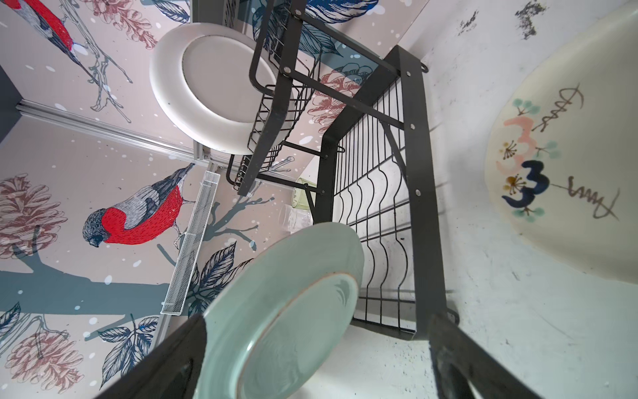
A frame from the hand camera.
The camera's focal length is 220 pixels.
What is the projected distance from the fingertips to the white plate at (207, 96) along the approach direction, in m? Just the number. 0.264
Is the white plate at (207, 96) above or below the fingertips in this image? above
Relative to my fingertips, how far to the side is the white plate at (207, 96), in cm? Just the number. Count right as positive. -14.5
